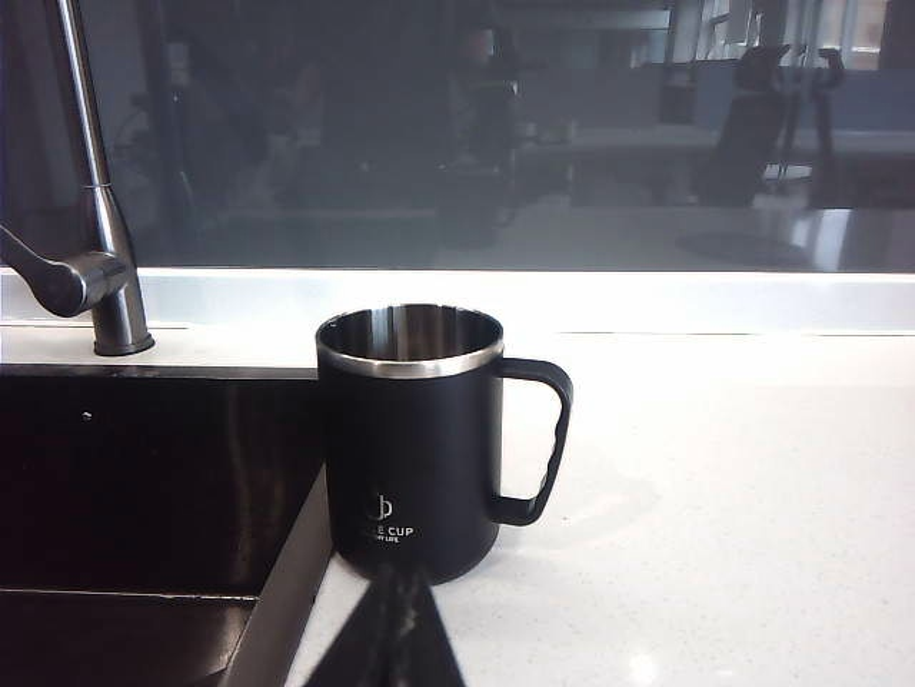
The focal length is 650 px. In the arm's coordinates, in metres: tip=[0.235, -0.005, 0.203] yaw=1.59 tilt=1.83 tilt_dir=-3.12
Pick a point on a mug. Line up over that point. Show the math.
Mug: pixel (411, 445)
Spot straight below the gripper: below the picture
Gap right in the picture ≈ -0.015 m
Gap up in the picture ≈ 0.152 m
Picture right, in the arm's axes = (cos(yaw), sin(yaw)) = (cos(1.59), sin(1.59)) = (-0.019, 1.000)
Picture up, in the arm's axes = (-sin(yaw), cos(yaw)) = (-1.000, -0.019)
Move = gap right · picture right + gap up · picture up = -0.015 · (-0.019, 1.000) + 0.152 · (-1.000, -0.019) = (-0.152, -0.018) m
New position = tip + move = (0.235, -0.005) + (-0.152, -0.018) = (0.083, -0.023) m
Distance to move = √((-0.152)² + (-0.018)²) = 0.153 m
Already lined up (within 0.02 m)? 0.153 ≥ 0.02, so no
